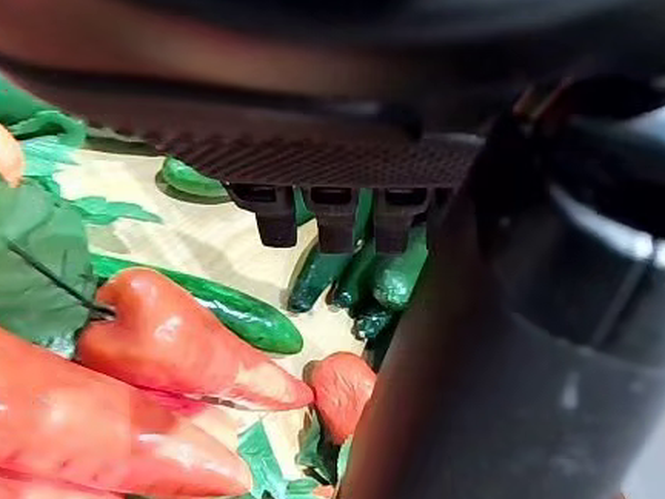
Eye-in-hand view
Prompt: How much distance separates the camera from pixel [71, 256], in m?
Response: 0.161 m

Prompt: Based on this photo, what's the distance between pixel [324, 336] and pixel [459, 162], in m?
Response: 0.250 m

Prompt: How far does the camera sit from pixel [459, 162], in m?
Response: 0.076 m

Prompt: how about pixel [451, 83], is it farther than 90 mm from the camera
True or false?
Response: false

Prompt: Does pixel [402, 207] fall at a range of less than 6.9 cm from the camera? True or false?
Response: false

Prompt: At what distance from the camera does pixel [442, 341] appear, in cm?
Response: 6.1 cm

